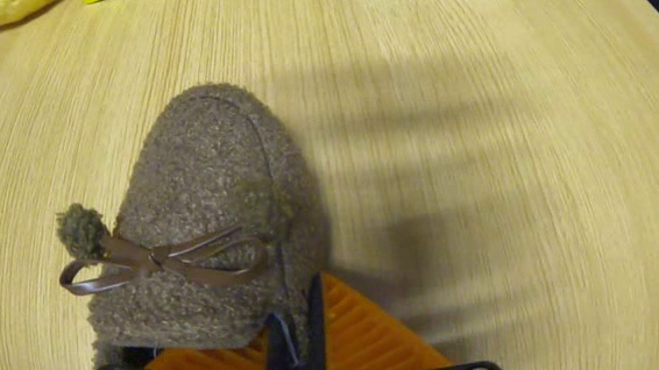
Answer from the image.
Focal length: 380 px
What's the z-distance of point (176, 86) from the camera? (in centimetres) around 23.1cm
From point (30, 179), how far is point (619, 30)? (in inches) around 19.3in
